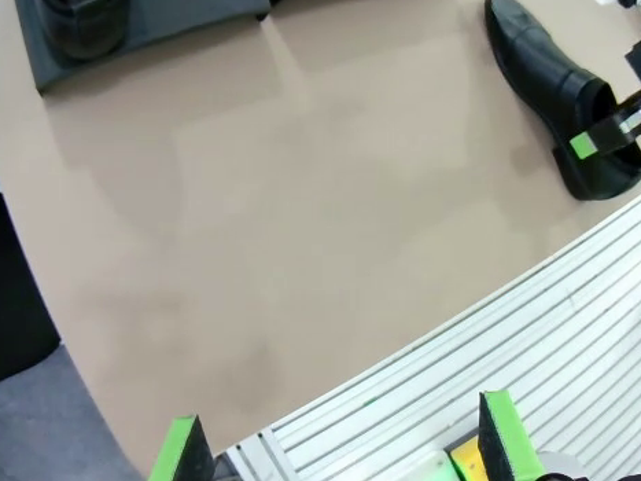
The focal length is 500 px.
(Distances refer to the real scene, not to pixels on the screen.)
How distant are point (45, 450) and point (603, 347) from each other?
135.9cm

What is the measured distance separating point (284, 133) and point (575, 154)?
12.01 inches

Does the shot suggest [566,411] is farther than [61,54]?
Yes

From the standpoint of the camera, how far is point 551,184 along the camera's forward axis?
53.2 cm

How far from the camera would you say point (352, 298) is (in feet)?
1.510

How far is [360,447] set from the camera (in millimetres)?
587

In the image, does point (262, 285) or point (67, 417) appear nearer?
point (262, 285)

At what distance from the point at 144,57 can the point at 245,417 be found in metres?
0.349

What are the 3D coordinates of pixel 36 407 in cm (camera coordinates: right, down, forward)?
(-78.3, 44.0, 115.4)

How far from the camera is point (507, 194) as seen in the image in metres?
0.514

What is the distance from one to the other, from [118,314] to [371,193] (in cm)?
25.9

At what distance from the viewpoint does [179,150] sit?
43.6 cm

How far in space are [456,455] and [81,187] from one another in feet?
1.742

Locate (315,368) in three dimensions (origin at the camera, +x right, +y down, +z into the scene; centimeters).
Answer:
(-0.5, 11.7, 44.5)

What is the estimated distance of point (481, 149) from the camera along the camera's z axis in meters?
0.512

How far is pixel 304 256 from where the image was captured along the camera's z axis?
45.4 cm

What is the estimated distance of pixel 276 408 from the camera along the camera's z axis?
432mm

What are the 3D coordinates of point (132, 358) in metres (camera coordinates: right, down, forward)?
(-0.166, 0.101, 0.408)

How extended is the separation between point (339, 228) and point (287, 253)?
55 millimetres

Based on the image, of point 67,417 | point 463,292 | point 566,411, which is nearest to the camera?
point 463,292

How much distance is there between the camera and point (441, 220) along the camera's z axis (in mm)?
491

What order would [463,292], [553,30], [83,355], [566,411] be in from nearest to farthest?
[83,355] → [463,292] → [553,30] → [566,411]
